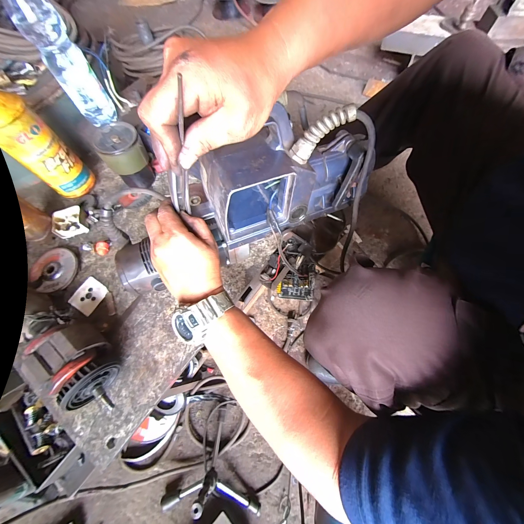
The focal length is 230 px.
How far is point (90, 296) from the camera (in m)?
0.433
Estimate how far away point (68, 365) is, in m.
0.301
